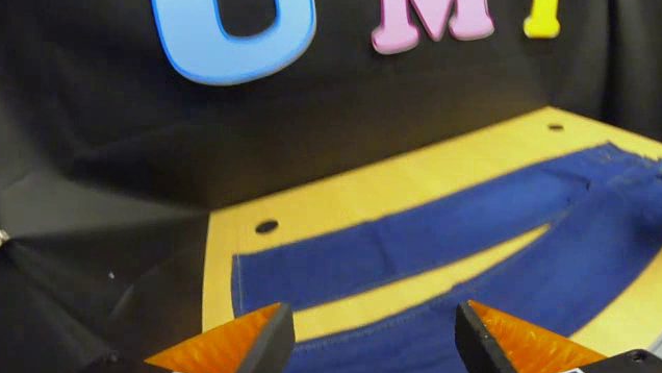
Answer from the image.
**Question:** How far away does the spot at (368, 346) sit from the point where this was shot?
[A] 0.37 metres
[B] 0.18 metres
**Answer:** A

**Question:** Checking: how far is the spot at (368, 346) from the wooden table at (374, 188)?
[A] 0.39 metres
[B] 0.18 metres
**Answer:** A

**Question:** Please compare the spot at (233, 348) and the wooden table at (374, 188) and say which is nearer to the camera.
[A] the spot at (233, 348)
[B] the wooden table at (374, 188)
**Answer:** A

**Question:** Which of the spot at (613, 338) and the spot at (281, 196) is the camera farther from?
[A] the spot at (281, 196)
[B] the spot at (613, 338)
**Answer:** A

